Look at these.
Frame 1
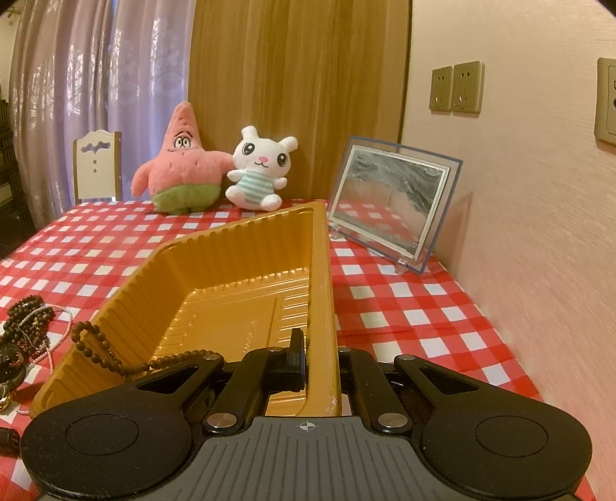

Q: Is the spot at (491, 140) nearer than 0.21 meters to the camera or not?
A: No
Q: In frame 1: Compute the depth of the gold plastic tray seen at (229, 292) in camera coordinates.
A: 0.291 meters
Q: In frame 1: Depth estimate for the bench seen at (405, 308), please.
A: 0.333 meters
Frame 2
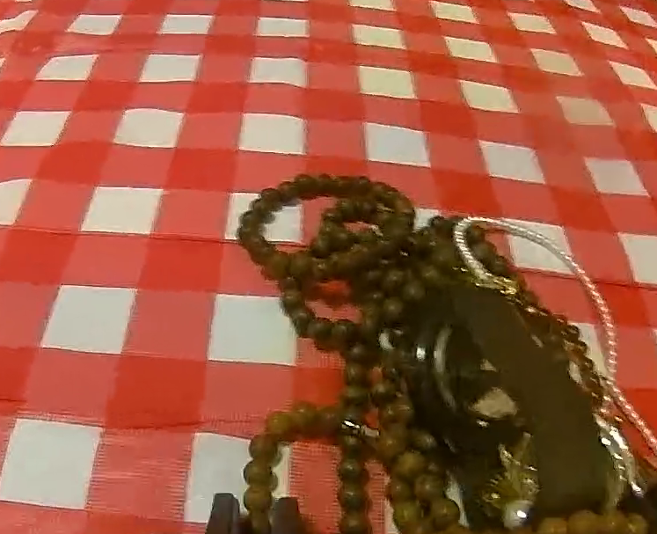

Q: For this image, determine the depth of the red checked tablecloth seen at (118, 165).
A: 0.258 meters
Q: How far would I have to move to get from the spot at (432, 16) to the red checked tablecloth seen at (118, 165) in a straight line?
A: 0.232 meters
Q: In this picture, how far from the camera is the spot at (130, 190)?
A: 0.248 meters
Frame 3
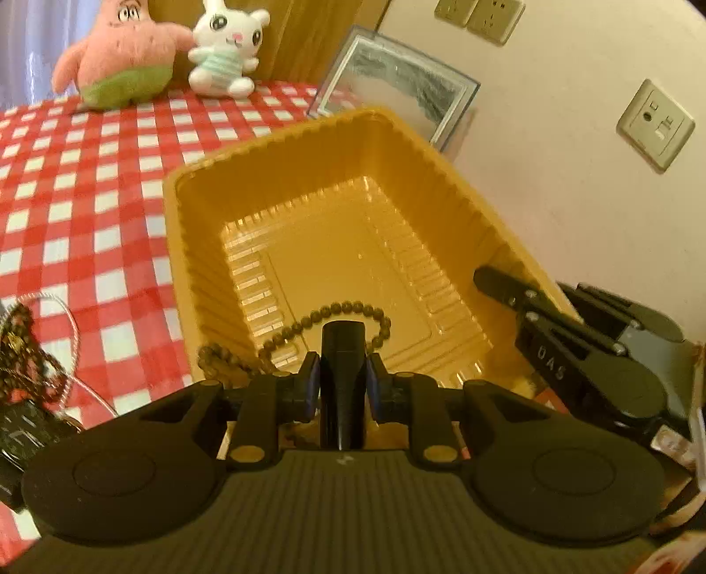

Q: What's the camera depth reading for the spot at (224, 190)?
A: 0.260 meters
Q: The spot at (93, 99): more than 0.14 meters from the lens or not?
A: Yes
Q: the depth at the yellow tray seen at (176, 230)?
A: 0.203 meters
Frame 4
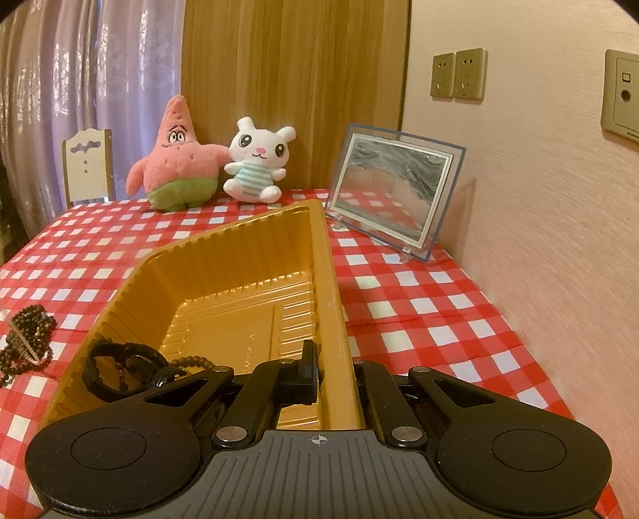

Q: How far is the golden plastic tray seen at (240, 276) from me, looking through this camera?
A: 0.276 meters
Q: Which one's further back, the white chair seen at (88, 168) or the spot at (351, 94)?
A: The white chair seen at (88, 168)
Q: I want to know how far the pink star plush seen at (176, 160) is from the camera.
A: 0.492 meters
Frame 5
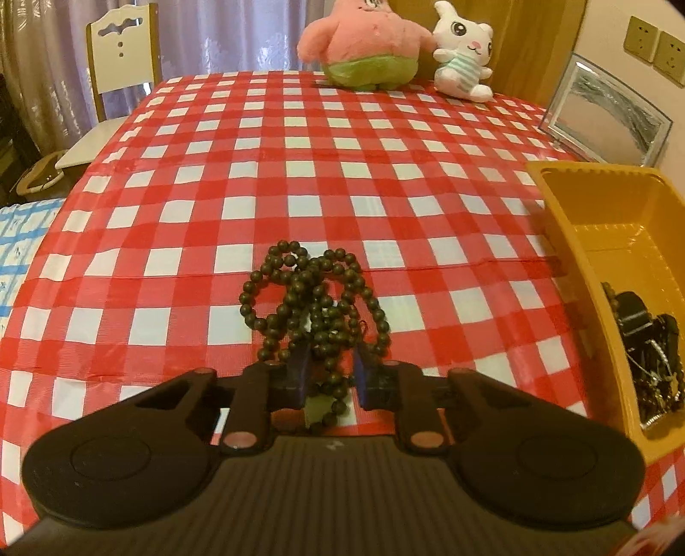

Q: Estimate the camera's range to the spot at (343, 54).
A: 0.381 meters
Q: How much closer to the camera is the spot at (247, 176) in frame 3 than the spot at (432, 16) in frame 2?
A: 0.128 meters
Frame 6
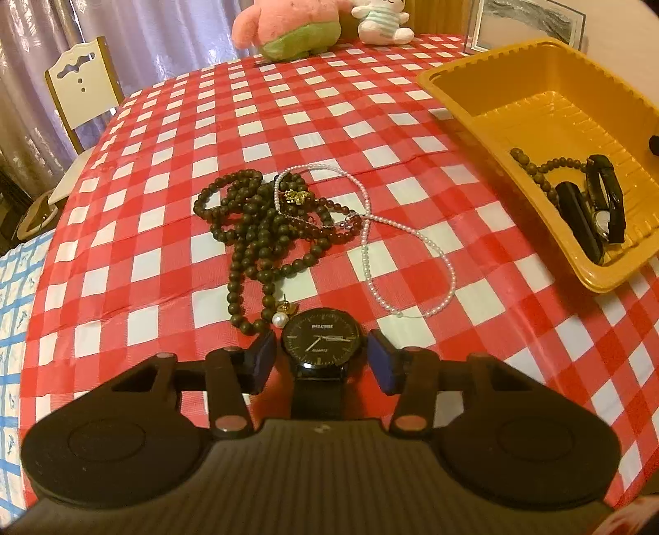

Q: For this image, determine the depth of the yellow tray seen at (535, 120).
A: 0.253 meters
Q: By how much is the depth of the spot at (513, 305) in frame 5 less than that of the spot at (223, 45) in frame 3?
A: 0.174 meters
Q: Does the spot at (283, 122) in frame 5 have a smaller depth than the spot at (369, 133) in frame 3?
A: No
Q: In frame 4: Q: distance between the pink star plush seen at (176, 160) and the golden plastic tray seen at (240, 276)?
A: 0.367 meters
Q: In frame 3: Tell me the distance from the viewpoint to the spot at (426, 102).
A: 0.419 meters
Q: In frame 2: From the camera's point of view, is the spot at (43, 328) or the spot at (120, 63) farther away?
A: The spot at (120, 63)
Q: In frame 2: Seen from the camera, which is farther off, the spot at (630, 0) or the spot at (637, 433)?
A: The spot at (630, 0)
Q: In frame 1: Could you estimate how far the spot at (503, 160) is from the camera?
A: 0.297 meters
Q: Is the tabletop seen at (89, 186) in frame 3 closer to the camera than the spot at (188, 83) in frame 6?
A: Yes
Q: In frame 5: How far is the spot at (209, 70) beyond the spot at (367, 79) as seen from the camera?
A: 0.714 meters
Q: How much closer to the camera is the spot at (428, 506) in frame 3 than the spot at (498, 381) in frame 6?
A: 0.029 meters
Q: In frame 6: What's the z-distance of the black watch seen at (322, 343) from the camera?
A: 0.143 meters
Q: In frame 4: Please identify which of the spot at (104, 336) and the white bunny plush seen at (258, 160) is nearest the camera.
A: The spot at (104, 336)
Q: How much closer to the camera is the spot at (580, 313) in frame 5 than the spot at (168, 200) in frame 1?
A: 0.335 meters
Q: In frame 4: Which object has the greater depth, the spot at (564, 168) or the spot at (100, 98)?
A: The spot at (100, 98)
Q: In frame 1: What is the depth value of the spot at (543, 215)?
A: 0.234 meters
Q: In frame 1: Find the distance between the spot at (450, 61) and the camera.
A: 0.388 meters
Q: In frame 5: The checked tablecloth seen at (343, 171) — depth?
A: 0.296 meters
